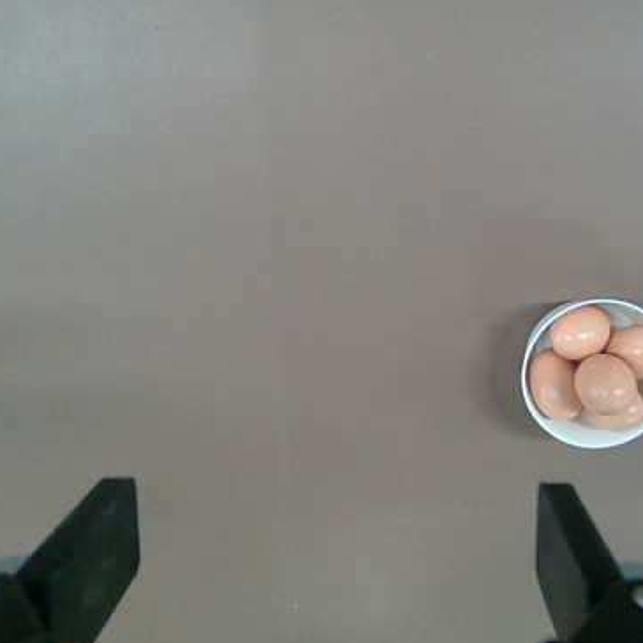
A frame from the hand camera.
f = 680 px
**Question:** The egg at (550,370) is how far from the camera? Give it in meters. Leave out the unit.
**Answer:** 0.514

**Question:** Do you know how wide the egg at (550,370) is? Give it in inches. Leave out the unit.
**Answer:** 1.2

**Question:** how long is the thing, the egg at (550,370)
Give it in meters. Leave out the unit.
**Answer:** 0.051

